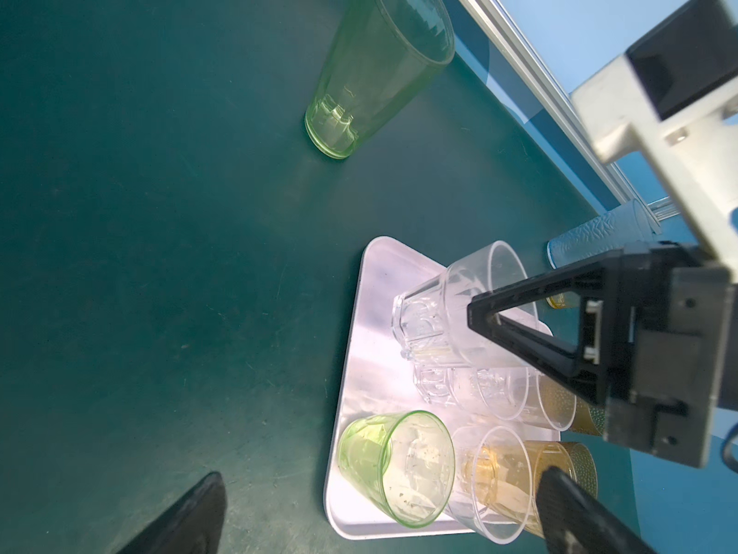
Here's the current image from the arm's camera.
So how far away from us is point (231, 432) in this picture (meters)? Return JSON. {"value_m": 0.225}
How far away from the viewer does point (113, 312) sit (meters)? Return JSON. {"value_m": 0.206}
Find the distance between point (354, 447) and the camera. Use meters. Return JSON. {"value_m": 0.238}
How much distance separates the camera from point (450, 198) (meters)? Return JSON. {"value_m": 0.431}
